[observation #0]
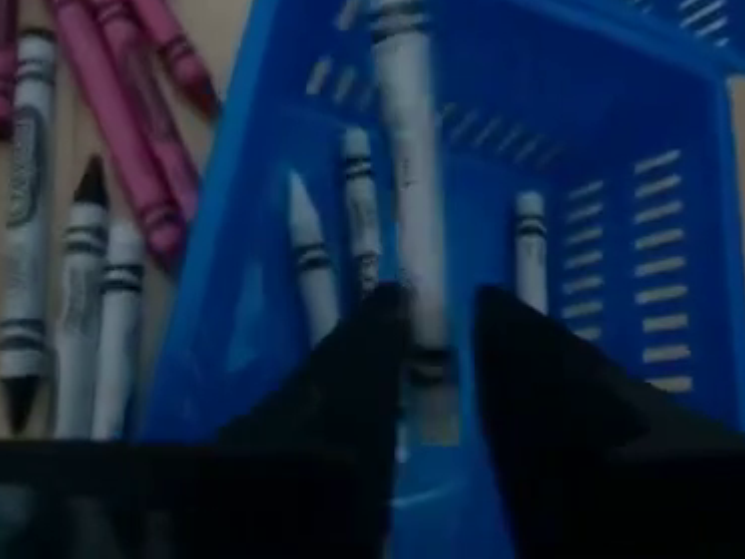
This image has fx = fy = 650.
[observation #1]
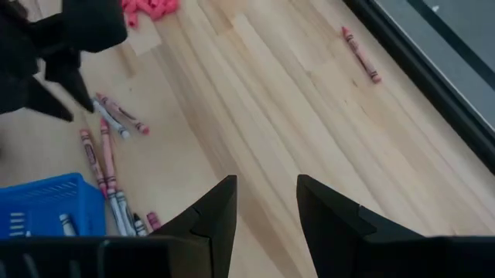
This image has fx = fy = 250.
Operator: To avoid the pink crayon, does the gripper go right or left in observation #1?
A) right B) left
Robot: A
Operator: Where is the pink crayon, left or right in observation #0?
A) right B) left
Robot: B
